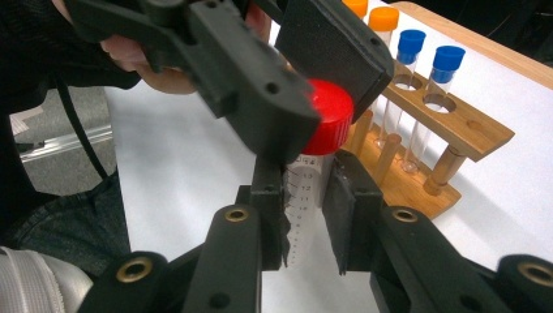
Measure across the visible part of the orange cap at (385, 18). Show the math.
Physical span ≈ 2.0 cm
Opposite edges: (369, 18), (398, 18)
Span in the image = 398 - 369 = 29 px
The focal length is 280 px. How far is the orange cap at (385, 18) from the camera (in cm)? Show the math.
Distance = focal length · physical span / span in the image = 280 · 2.0 / 29 = 19.3 cm
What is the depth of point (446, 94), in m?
0.20
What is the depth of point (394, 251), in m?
0.06
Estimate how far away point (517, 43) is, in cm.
133.0
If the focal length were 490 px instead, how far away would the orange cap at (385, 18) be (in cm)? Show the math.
Distance = focal length · physical span / span in the image = 490 · 2.0 / 29 = 33.8 cm
